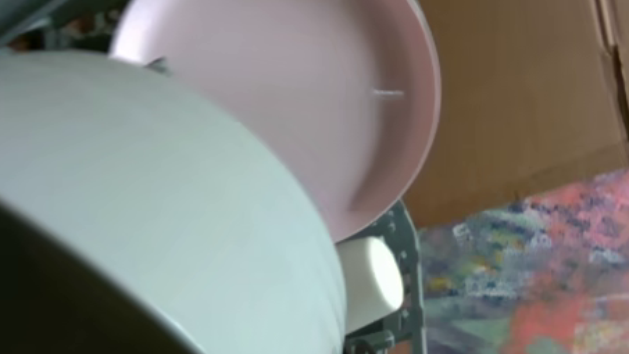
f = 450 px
Looking through the camera, the spot at (190, 200) is about 6.6 cm away.
Between the spot at (224, 167) and the spot at (78, 38), the object deeper in the scene is the spot at (78, 38).
The spot at (322, 328) sits 7.8 cm from the camera.
For the spot at (569, 351) versus the spot at (182, 79), the deeper object is the spot at (569, 351).
The camera sees the spot at (628, 138) at a depth of 74.8 cm.
